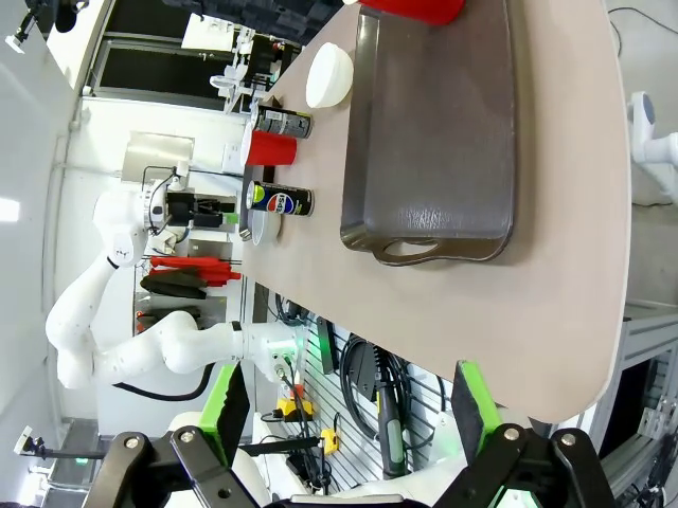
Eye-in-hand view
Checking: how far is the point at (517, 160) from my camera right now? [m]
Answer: About 0.28 m
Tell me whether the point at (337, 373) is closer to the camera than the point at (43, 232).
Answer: Yes
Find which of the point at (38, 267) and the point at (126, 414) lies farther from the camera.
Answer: The point at (126, 414)
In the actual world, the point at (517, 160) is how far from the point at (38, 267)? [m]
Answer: About 4.41 m
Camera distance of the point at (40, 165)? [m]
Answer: About 2.98 m
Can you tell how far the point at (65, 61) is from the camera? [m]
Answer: About 3.20 m
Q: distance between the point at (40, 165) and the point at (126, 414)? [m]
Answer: About 2.97 m
